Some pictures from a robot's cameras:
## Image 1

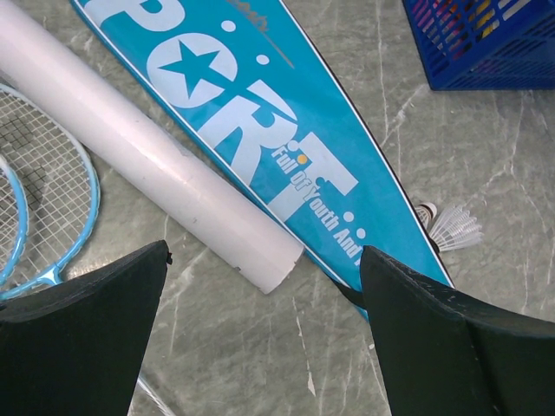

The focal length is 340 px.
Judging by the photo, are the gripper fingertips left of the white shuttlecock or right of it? left
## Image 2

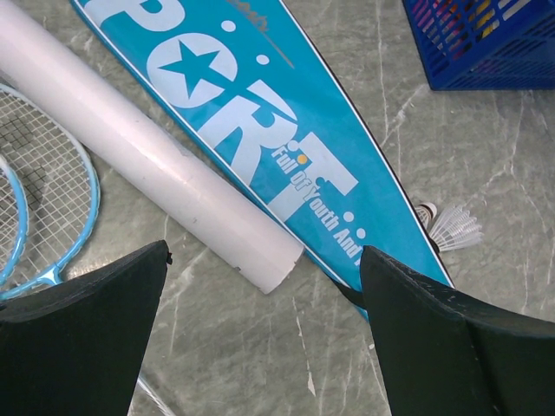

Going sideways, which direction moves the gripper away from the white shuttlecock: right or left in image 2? left
